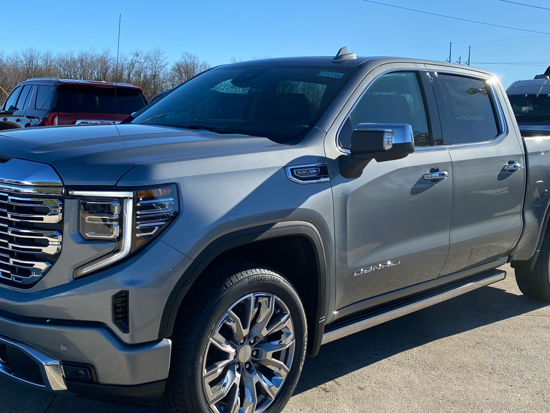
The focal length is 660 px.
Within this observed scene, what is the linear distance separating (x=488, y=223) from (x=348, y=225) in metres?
1.64

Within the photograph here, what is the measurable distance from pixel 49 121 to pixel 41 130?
7.01 m

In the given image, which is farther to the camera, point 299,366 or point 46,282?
point 299,366

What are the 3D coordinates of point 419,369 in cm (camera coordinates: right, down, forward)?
(95, 108, 436)

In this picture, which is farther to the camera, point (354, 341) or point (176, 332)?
point (354, 341)

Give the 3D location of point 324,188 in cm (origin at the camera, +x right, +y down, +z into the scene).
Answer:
(26, -10, 350)

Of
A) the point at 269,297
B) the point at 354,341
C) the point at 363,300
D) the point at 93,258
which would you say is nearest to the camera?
the point at 93,258

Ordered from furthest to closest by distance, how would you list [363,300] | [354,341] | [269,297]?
[354,341], [363,300], [269,297]

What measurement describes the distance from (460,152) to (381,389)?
167 centimetres

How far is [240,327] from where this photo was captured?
322 cm

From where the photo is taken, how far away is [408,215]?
4011 millimetres

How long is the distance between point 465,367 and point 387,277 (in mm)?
978

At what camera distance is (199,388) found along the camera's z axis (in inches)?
120

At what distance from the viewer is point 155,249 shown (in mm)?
2828

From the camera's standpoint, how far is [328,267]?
3558 mm

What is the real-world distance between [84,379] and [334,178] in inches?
63.7

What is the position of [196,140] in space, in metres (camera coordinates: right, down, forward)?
(-0.40, -0.34, 3.39)

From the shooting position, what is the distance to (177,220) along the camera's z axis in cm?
289

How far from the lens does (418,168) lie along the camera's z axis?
4.07 m

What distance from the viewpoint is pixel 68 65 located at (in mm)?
37646

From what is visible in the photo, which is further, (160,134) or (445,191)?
(445,191)

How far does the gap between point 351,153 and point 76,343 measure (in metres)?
1.69

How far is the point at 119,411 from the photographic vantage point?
12.0 ft
